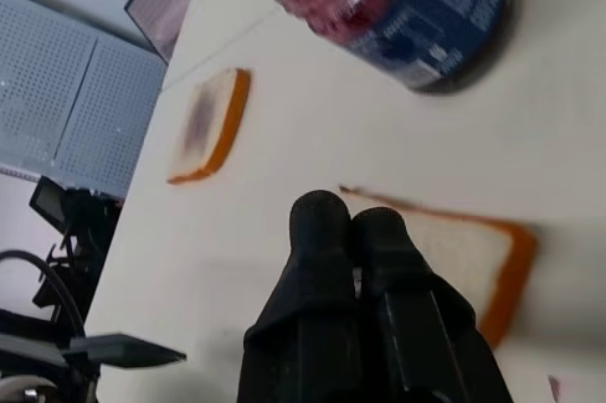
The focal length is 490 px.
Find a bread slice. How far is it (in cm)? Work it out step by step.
Pixel: (212, 120)
Endpoints: (194, 179), (228, 69)
Span in the image = √((228 − 194)² + (179 − 69)²) = 115 px
Actual span ≈ 10.7 cm
Depth = focal length × actual span ÷ span in the image = 490 × 10.7 ÷ 115 = 45.6 cm
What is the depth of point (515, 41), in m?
0.187
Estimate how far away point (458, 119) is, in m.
0.200
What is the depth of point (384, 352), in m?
0.064
